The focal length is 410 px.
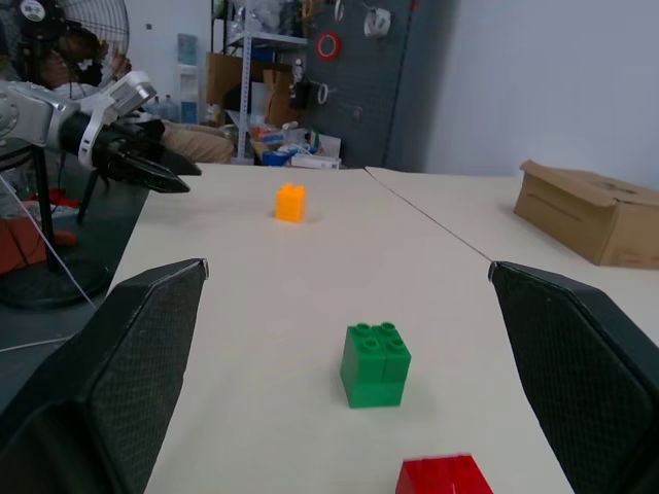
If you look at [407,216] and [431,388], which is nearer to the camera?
[431,388]

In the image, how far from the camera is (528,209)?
0.632 m

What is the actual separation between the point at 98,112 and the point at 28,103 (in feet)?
0.203

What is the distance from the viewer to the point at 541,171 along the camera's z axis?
60.2 cm

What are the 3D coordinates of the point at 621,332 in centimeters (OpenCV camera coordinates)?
(4.7, 1.4, 6.4)

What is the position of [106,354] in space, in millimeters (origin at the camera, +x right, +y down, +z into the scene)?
(-31, 16, 58)

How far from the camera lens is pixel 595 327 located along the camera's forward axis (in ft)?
0.214

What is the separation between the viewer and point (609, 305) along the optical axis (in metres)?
0.070

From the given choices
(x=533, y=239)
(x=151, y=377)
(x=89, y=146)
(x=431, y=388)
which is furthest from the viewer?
(x=533, y=239)

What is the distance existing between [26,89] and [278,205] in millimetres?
286

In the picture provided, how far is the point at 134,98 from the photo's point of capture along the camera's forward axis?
43.2 centimetres

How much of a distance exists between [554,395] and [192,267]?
7.7cm

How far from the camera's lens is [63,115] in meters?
0.414

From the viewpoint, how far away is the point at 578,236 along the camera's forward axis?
0.529 metres

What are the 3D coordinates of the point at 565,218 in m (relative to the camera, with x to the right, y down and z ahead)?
(0.330, -0.035, 0.553)

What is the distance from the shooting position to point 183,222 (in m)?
0.450

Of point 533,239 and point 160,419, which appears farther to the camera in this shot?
point 533,239

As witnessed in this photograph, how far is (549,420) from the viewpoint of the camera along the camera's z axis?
0.075m

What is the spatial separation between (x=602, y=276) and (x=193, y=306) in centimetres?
51.2

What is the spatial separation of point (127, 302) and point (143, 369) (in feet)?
0.038

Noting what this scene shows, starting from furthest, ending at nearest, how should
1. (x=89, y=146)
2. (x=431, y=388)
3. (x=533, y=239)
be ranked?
1. (x=533, y=239)
2. (x=89, y=146)
3. (x=431, y=388)

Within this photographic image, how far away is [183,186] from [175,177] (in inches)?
0.51
